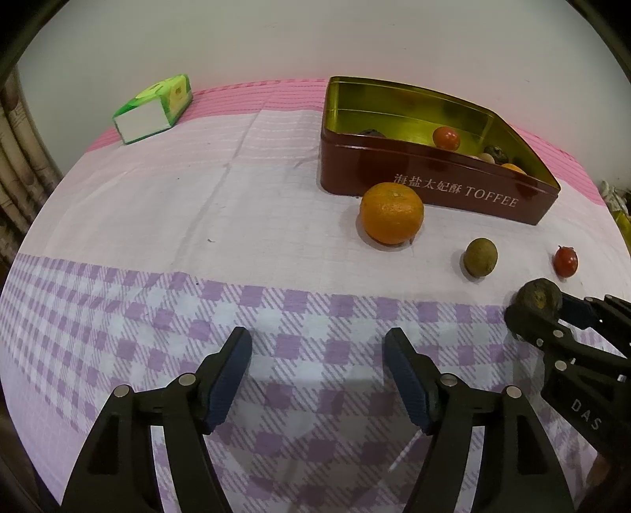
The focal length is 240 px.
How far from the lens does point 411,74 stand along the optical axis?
11.66 inches

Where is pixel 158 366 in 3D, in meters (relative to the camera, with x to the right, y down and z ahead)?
(-0.086, 0.054, 0.105)

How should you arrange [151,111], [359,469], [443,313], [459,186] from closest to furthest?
[359,469] → [443,313] → [459,186] → [151,111]

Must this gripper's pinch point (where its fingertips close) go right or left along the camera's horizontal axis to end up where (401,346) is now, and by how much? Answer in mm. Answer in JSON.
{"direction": "right", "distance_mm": 37}

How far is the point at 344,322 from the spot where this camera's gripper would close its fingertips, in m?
0.018

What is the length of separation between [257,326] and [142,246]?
0.115 metres

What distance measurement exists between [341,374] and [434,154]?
0.476 feet

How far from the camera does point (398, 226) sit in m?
0.132

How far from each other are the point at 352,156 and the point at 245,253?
0.094 m

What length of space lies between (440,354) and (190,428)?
12.0 cm

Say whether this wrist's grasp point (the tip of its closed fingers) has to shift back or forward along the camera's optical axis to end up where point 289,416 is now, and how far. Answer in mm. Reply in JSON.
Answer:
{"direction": "back", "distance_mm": 33}

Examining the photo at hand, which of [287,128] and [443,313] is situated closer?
[443,313]

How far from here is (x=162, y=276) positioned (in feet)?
0.446

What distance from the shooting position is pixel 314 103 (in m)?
0.271

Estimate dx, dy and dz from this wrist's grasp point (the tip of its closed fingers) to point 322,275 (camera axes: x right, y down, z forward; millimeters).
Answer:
(4, -30, 7)

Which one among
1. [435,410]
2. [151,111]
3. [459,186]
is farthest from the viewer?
[151,111]

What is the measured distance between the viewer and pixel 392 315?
12.5 centimetres

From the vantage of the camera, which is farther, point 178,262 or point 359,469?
point 178,262

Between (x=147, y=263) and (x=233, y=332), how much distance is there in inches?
3.70

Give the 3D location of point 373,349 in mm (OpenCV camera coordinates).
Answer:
(29, 41, 116)

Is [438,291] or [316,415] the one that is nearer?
[316,415]

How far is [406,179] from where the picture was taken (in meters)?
0.155

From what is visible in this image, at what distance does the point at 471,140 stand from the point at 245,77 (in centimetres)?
39.4

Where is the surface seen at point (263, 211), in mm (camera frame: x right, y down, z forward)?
(-36, -39, 165)

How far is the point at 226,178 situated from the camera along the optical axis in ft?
0.612

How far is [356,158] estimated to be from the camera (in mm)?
147

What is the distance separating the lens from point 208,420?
0.060 m
